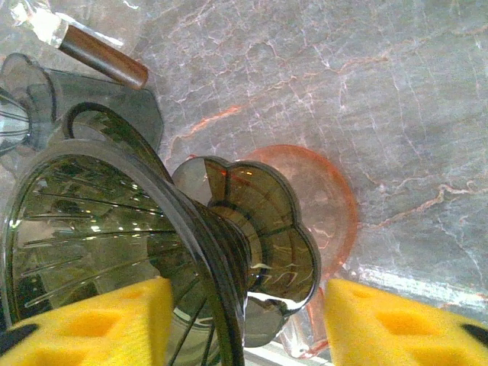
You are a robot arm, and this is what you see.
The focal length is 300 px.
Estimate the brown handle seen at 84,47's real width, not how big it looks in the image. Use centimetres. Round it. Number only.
2
